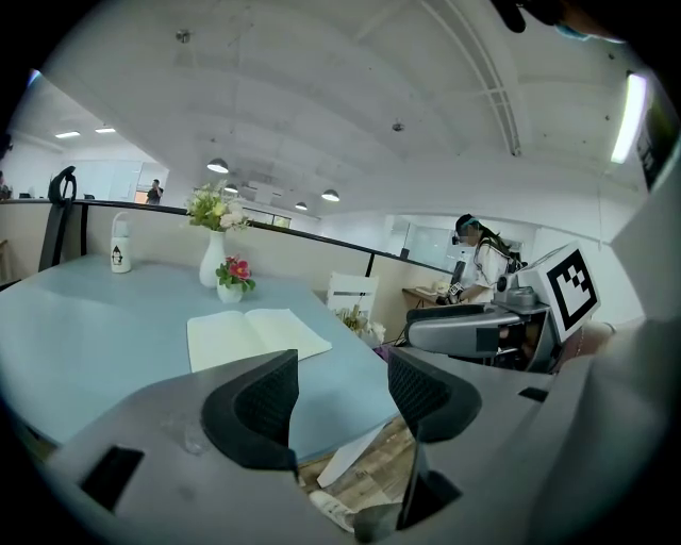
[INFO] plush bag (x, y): Not found
